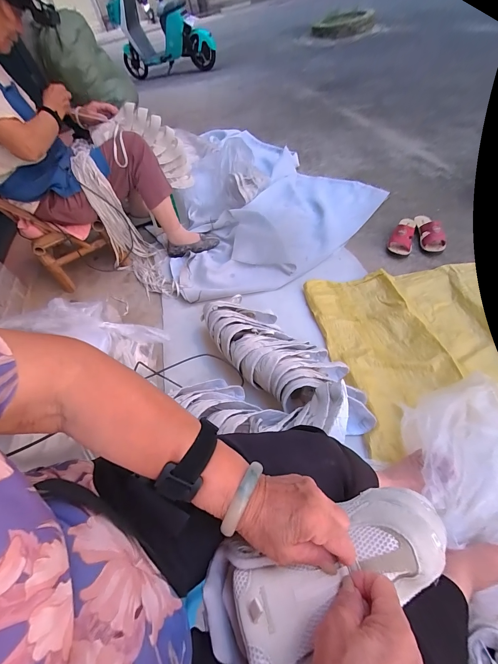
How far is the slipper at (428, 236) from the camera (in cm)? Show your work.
Opposite edges: (428, 216), (428, 252)
Real size parallel to the image plane ≈ 14.3 cm
Apparent size = 252 - 216 = 36 px
Focal length ≈ 290 px
Distance from the camera = focal length · real size / apparent size = 290 · 14.3 / 36 = 115.2 cm
